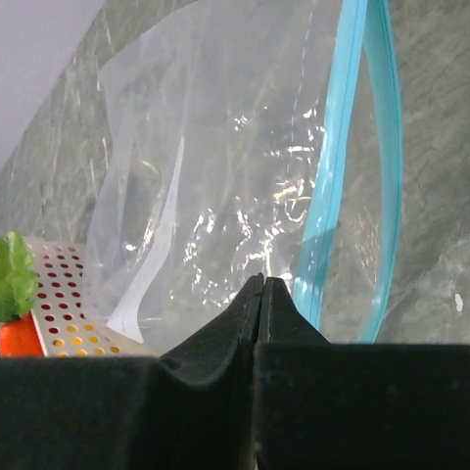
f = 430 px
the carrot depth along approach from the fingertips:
8.7 cm
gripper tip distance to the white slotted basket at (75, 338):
30.0 cm
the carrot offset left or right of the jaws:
23.5 cm to the left
